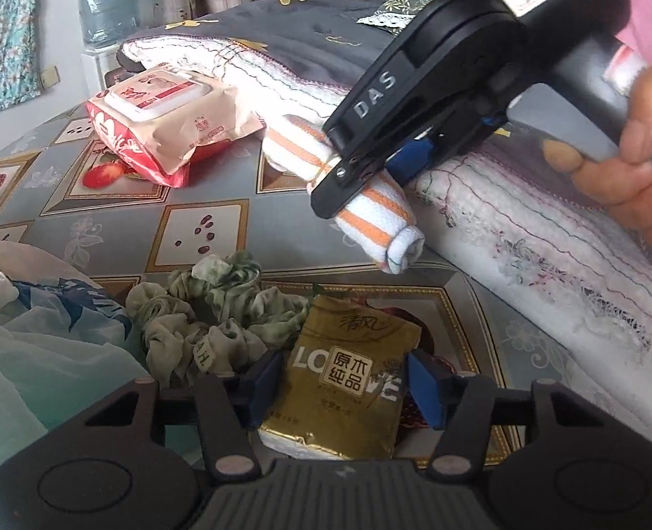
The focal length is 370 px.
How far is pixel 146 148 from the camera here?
258 millimetres

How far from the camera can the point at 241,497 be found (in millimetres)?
51

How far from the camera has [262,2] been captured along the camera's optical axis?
1.783ft

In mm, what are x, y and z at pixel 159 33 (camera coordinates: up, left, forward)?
(339, 248, 423)

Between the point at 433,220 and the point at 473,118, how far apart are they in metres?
0.075

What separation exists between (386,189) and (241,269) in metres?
0.087

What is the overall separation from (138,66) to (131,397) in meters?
0.598

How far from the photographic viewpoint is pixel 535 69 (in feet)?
0.382

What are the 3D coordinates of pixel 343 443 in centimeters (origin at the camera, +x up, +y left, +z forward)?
(-6.3, -0.6, 12.0)

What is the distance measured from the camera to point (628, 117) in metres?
0.096

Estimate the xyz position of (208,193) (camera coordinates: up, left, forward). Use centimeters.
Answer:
(5.6, 9.3, 27.7)

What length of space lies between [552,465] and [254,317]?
0.149m

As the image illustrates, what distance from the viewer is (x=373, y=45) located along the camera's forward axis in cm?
45.5

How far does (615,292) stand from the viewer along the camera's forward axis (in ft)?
0.549

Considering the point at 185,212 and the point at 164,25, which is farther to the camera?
the point at 164,25

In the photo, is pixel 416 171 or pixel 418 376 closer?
pixel 418 376

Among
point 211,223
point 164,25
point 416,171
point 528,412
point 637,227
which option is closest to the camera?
point 528,412

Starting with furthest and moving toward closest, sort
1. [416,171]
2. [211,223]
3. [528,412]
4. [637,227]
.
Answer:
[211,223], [416,171], [637,227], [528,412]

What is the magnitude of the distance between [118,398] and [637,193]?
0.188m

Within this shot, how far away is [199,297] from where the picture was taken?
187 mm

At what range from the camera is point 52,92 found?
121.0 cm

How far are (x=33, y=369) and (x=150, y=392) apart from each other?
5.5 cm

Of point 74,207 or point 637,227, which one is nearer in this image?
point 637,227
